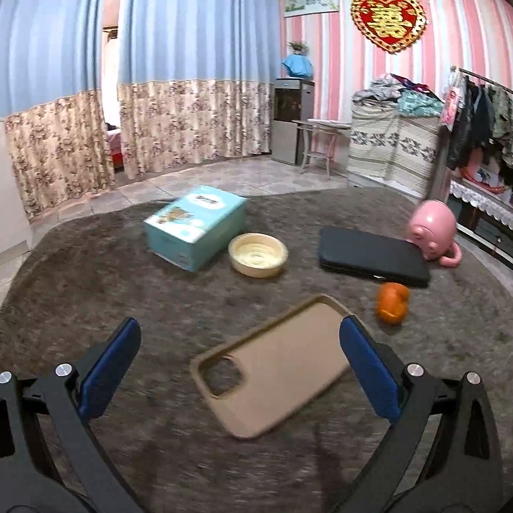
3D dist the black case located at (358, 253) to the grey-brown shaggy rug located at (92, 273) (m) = 0.318
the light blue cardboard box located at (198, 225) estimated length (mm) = 124
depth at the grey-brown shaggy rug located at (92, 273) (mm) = 250
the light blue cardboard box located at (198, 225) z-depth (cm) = 25.7
